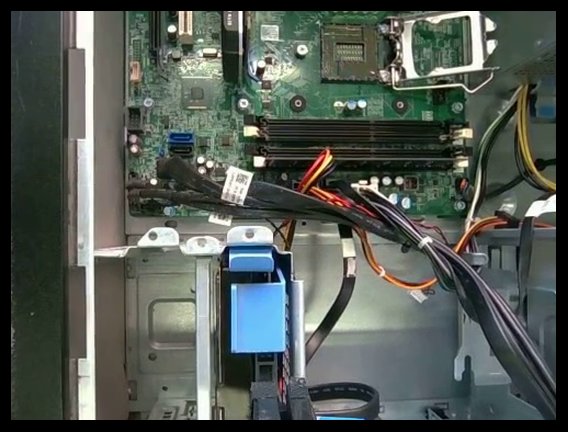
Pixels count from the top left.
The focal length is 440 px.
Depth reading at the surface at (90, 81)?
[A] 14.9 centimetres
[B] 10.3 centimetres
A
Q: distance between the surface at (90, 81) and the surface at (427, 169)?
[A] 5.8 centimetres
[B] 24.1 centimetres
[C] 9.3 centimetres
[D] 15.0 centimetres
B
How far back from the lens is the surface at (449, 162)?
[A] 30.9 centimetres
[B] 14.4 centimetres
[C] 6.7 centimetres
A
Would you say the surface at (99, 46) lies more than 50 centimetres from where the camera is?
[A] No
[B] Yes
A
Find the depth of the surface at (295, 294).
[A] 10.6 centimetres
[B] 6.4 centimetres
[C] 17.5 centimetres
C
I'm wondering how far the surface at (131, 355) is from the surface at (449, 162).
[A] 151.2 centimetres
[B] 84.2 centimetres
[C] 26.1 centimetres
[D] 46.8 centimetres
C
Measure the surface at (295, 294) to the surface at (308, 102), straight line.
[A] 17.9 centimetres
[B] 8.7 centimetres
A
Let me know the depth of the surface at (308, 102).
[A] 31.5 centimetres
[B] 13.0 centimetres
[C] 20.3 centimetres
A
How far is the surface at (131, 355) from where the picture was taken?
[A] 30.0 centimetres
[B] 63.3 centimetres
A
